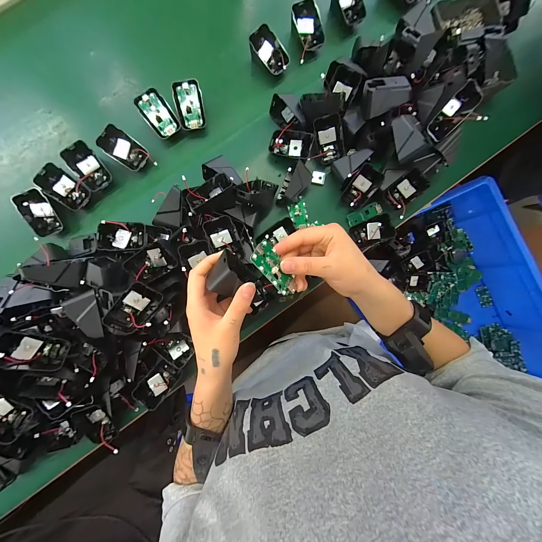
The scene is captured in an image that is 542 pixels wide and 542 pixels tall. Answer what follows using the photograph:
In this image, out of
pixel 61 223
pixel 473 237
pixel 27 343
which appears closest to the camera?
pixel 27 343

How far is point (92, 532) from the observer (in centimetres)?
41.8

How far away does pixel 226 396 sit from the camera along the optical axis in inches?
11.77

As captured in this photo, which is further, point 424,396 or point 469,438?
point 424,396

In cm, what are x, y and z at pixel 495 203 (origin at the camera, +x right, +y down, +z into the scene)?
(54.8, -16.4, 57.1)

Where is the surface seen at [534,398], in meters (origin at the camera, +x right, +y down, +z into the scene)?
(0.230, 0.112, 0.204)

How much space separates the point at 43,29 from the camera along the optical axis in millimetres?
426

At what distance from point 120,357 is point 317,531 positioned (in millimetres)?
336

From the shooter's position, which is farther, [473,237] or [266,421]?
[473,237]

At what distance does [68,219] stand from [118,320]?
0.214 m

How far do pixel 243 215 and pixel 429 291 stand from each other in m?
0.553

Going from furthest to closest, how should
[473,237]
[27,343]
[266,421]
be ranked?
1. [473,237]
2. [27,343]
3. [266,421]

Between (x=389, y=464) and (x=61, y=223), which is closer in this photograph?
(x=389, y=464)

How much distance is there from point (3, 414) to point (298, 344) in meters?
0.405

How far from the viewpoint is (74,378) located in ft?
1.081

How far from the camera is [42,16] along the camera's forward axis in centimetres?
41.9

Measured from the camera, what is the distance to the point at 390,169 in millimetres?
392

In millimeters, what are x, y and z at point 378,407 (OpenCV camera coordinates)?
(95, 120, 206)

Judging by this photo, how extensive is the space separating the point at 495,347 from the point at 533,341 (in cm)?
8.0

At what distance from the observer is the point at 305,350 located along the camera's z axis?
15.27 inches

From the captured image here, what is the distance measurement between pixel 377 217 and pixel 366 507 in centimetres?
35.7

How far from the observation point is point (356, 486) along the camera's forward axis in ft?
0.535

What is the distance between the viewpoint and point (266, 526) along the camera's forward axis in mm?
164
